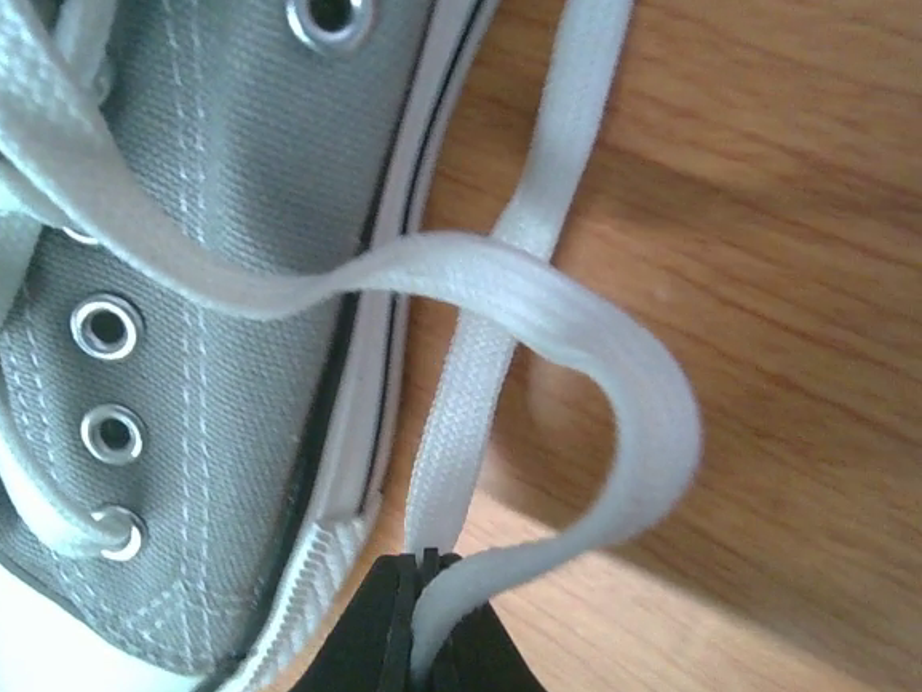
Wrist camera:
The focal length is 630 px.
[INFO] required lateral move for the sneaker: left
